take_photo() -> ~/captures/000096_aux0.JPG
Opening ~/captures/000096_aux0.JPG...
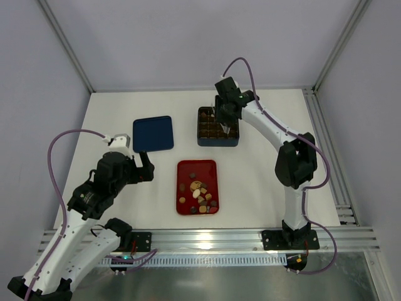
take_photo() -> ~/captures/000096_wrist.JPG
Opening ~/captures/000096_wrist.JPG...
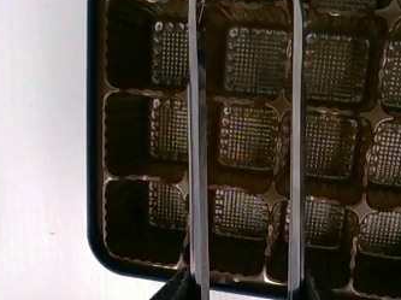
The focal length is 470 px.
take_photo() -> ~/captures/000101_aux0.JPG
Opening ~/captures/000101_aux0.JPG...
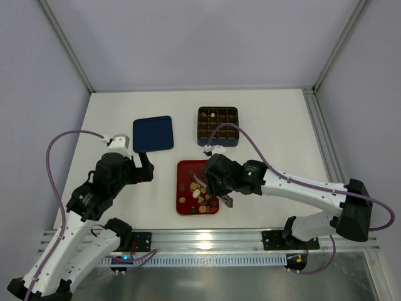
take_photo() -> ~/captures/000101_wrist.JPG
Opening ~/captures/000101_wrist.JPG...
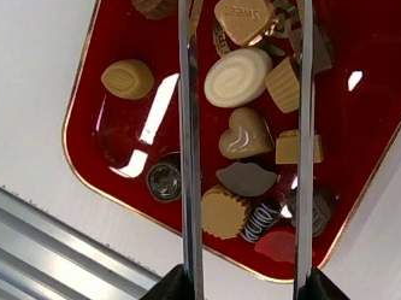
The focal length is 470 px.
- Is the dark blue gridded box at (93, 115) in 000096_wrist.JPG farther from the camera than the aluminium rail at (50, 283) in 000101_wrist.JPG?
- no
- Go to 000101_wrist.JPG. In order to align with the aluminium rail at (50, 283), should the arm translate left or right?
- left
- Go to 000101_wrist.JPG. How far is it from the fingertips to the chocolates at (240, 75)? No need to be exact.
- 13 cm
